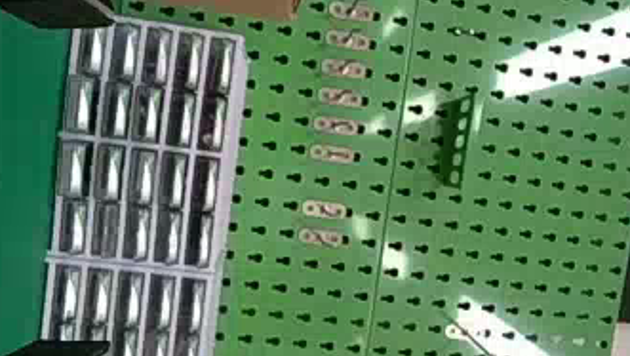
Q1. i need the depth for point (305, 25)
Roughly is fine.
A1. 72 centimetres

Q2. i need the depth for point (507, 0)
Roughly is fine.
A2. 74 centimetres

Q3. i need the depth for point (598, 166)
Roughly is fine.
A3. 76 centimetres

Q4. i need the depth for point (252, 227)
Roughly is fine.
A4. 71 centimetres

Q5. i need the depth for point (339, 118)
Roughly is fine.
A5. 72 centimetres

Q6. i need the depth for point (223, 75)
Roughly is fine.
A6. 55 centimetres

